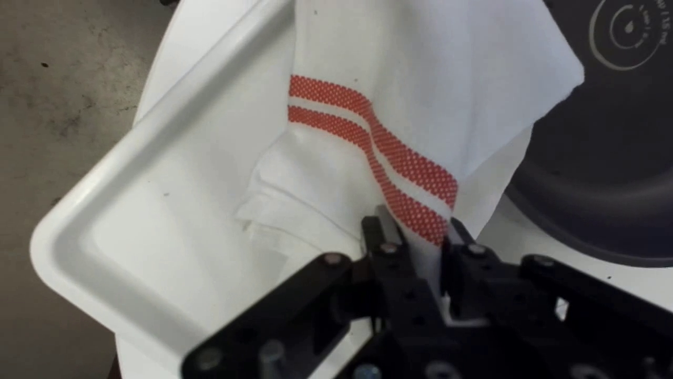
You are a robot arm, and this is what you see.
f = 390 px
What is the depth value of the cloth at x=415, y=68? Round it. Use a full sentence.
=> Along the camera's viewing axis, the cloth at x=415, y=68 is 0.14 metres out.
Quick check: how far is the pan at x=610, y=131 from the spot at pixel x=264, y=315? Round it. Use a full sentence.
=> The real-world distance between the pan at x=610, y=131 and the spot at pixel x=264, y=315 is approximately 0.30 metres.
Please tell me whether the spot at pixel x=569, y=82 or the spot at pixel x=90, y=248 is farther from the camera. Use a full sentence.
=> Checking the spot at pixel x=569, y=82 against the spot at pixel x=90, y=248, the farther from the camera turns out to be the spot at pixel x=90, y=248.
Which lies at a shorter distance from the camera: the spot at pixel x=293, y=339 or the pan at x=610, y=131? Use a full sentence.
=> Between the spot at pixel x=293, y=339 and the pan at x=610, y=131, the one closer to the camera is the spot at pixel x=293, y=339.
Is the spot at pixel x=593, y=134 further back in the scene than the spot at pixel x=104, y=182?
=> yes
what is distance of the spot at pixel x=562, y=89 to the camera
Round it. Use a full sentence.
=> The depth at the spot at pixel x=562, y=89 is 0.15 metres.
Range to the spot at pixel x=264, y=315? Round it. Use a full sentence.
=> Measured from the camera, the spot at pixel x=264, y=315 is 0.09 metres away.
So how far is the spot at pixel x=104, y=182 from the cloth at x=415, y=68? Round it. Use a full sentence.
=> Taking depth into account, the spot at pixel x=104, y=182 and the cloth at x=415, y=68 are 0.19 metres apart.
